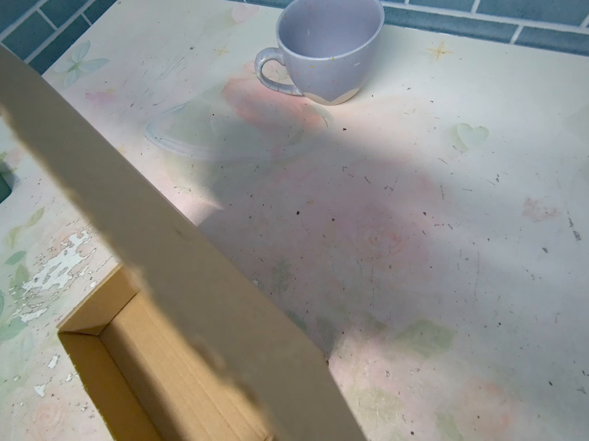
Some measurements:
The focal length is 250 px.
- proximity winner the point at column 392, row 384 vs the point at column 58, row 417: the point at column 392, row 384
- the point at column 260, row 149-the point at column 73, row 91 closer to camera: the point at column 260, row 149
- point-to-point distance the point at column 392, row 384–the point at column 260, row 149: 11.1 inches
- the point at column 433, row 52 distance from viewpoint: 13.4 inches
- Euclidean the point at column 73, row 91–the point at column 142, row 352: 18.0 inches
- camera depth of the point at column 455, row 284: 8.8 inches
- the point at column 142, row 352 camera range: 9.9 inches
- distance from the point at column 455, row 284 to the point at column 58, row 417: 15.9 inches
